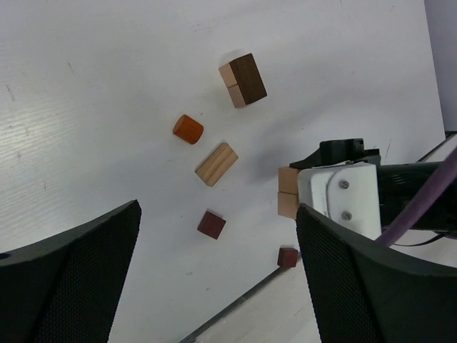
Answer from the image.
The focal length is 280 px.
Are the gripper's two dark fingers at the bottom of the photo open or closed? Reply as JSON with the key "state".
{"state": "open"}
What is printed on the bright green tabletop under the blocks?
The surface under the blocks is white or pale grey, not bright green, and no print is visible on it.
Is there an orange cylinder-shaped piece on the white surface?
Yes, there is.
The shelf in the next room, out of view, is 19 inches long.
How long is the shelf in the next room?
The shelf in the next room is 19 inches long.
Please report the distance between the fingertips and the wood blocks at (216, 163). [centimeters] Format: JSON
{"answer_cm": 24.0}
